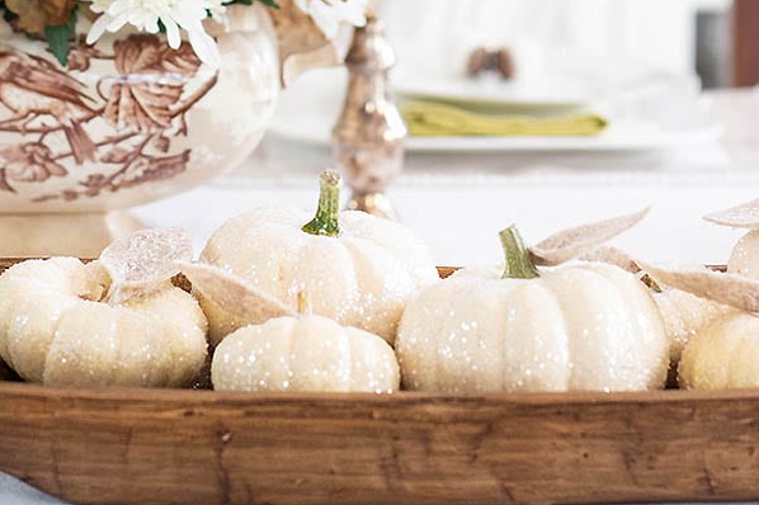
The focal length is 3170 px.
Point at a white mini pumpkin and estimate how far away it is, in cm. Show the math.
Position in the image: (533, 330)
Endpoints: (399, 333), (664, 330)
Apparent size = √((664 - 399)² + (333 - 330)²) = 265 px
Actual size ≈ 10.2 cm
Distance from the camera = focal length × actual size / apparent size = 3170 × 10.2 / 265 = 122.0 cm
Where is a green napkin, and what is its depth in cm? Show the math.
Position in the image: (493, 122)
Endpoints: (402, 116), (606, 127)
Apparent size = √((606 - 402)² + (127 - 116)²) = 204 px
Actual size ≈ 11.5 cm
Distance from the camera = focal length × actual size / apparent size = 3170 × 11.5 / 204 = 178.7 cm
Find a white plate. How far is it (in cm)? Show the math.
Position in the image: (622, 132)
Endpoints: (274, 119), (719, 127)
Apparent size = √((719 - 274)² + (127 - 119)²) = 445 px
Actual size ≈ 25.5 cm
Distance from the camera = focal length × actual size / apparent size = 3170 × 25.5 / 445 = 181.7 cm
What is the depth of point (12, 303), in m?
1.24
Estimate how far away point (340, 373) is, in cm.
120.8
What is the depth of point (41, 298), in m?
1.24
